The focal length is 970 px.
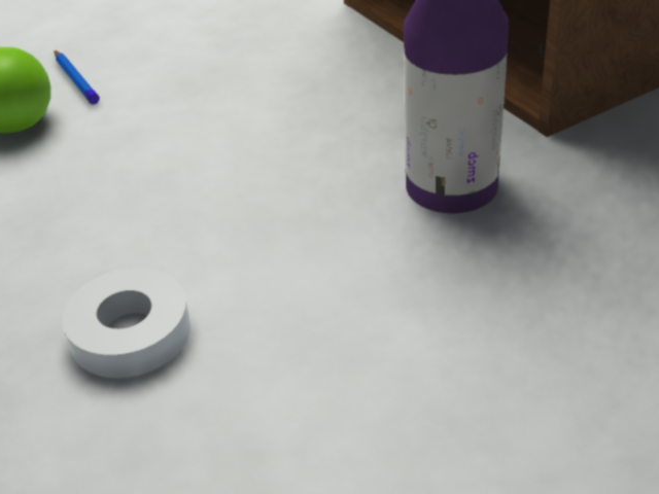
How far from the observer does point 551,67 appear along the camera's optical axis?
65.5cm

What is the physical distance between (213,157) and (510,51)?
0.251 meters

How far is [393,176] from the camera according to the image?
0.665m

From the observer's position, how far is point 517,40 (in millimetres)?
777

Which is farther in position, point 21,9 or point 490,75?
point 21,9

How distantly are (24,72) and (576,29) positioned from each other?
391 millimetres

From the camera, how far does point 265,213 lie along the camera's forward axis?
2.109 feet

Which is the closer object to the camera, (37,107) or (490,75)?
(490,75)

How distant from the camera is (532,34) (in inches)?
30.82

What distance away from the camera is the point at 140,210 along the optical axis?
65.4 centimetres

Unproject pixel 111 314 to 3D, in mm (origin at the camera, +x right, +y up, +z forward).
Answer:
(-129, -40, 570)

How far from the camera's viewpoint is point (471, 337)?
1.792 feet

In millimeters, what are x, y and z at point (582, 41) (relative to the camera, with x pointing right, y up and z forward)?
(168, 137, 654)

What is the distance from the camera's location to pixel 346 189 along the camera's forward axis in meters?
0.657

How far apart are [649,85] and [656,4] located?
6.7 centimetres

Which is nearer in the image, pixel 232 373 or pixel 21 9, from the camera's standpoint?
pixel 232 373

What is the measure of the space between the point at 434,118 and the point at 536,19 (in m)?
0.263
